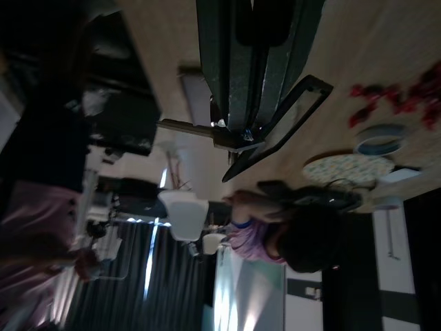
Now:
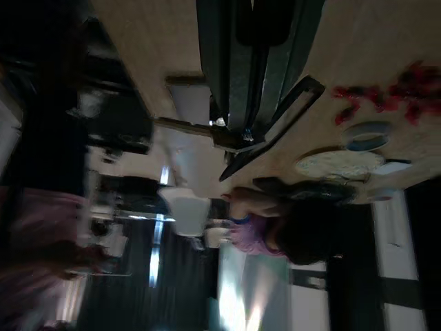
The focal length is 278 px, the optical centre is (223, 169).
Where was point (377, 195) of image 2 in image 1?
[383, 204]
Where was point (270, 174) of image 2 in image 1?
[275, 177]
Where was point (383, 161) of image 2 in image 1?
[393, 168]
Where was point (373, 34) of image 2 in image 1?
[401, 27]
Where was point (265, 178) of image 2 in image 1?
[270, 182]
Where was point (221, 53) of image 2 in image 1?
on the gripper
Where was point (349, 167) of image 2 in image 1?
[357, 173]
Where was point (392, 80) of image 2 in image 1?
[413, 79]
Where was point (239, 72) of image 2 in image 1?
on the gripper
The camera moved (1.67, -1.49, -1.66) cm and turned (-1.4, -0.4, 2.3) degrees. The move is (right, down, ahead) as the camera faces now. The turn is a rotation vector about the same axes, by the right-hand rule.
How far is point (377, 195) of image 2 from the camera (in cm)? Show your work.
Same point in image 1: (383, 204)
Lens distortion: small
With the camera's turn undone = (383, 204) rotated by (1.4, 0.4, -2.3) degrees = (386, 191)
Parallax in x = 386 − 377 = 9 px, too small to triangulate
Estimated depth ≈ 84.0 cm
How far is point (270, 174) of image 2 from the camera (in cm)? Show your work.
Same point in image 1: (275, 177)
Lens distortion: small
With the camera's turn undone = (275, 177) rotated by (1.4, 0.4, -2.3) degrees = (277, 168)
Parallax in x = 277 − 270 = 7 px, too small to triangulate
Estimated depth ≈ 74.5 cm
